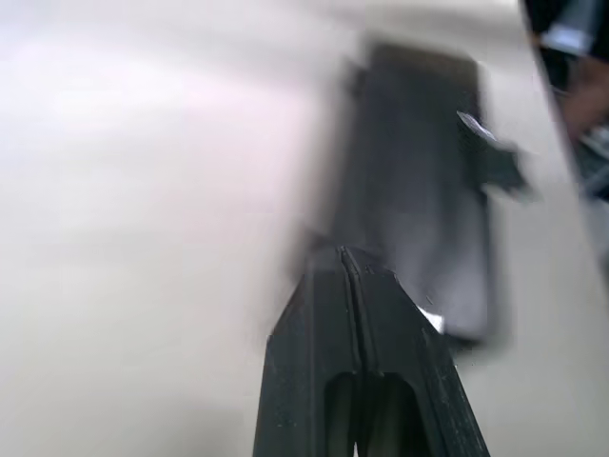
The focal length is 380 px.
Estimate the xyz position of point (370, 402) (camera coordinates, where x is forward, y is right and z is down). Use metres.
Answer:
(0.060, 0.010, 0.028)

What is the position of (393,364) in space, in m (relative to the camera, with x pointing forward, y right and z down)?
(0.058, 0.014, 0.021)

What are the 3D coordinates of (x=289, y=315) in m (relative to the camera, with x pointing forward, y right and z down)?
(0.068, -0.003, 0.015)

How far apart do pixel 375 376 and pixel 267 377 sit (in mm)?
17

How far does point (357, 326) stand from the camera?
0.064 meters

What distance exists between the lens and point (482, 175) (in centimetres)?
19.8

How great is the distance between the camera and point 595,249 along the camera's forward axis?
0.204 m

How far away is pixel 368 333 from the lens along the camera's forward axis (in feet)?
0.205

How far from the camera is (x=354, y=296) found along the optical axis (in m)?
0.069

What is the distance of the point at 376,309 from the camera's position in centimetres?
6.7

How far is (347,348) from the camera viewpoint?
6.0 centimetres

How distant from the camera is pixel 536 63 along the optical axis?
0.998 ft

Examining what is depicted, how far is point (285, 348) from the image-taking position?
62mm
